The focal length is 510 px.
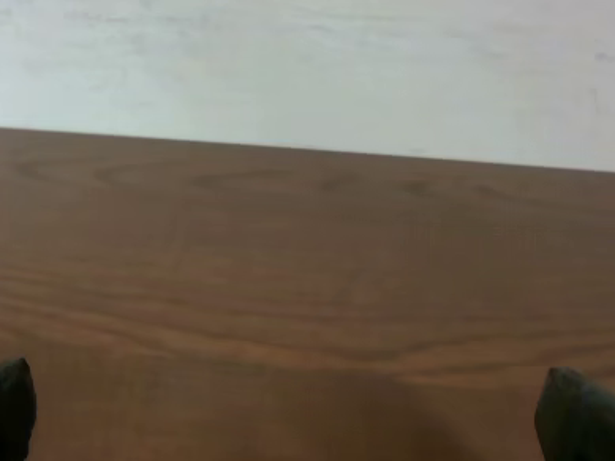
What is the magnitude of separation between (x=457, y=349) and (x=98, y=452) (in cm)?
22.8

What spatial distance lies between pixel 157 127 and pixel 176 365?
0.382 metres

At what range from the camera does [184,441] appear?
0.276m

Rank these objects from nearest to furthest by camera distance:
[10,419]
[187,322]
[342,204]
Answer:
[10,419] < [187,322] < [342,204]

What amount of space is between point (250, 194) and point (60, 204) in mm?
182

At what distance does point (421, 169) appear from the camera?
584 millimetres

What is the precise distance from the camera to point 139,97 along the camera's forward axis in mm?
603

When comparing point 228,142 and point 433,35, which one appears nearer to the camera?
point 433,35

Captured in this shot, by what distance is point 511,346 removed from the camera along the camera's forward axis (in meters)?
0.353

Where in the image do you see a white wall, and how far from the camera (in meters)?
(305, 32), 0.552 meters

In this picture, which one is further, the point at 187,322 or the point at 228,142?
the point at 228,142

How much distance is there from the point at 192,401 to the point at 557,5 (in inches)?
20.04

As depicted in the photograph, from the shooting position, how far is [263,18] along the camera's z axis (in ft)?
1.793

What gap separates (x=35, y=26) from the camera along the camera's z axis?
56.7 cm

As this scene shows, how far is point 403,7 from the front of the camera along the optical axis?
531 millimetres

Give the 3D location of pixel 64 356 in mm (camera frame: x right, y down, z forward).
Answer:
(-155, 80, 320)

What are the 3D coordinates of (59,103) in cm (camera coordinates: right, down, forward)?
(-30.6, -15.7, 61.4)

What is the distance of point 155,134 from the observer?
627mm
